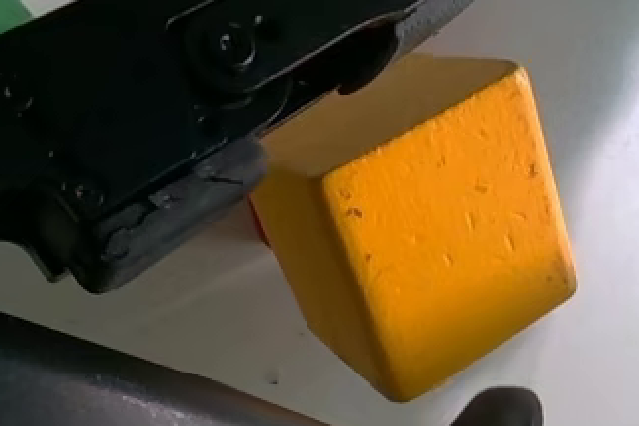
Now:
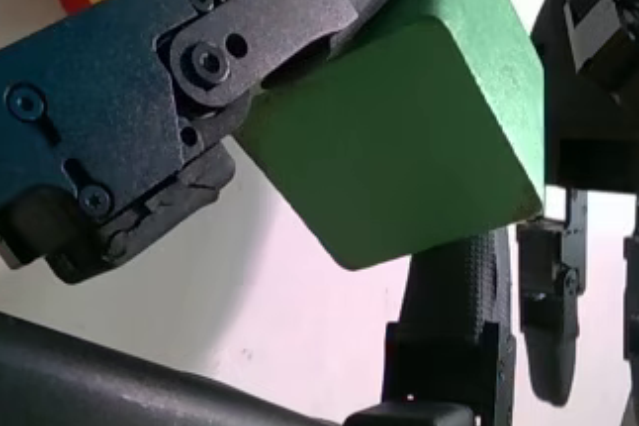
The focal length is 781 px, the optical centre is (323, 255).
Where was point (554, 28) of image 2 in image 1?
out of view
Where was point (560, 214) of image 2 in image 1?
out of view
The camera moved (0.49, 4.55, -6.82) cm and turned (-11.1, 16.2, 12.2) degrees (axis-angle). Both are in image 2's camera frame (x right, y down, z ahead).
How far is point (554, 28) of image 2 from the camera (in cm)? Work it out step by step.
In image 1: out of view, so can't triangulate
Depth ≈ 30.3 cm
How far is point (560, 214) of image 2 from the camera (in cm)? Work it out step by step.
In image 1: out of view, so can't triangulate
Depth ≈ 33.9 cm
